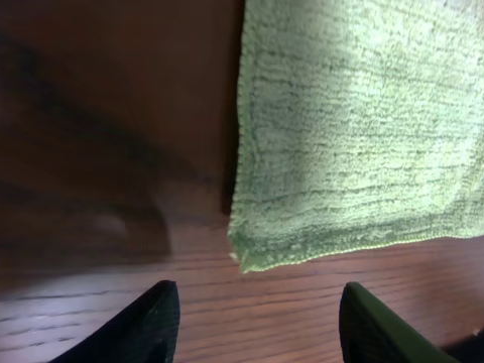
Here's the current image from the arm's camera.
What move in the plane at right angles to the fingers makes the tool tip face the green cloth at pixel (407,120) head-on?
right 6.6cm and up 3.5cm
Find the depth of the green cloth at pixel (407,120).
~14.0cm
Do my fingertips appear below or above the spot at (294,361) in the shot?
above
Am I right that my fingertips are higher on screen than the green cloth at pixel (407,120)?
no
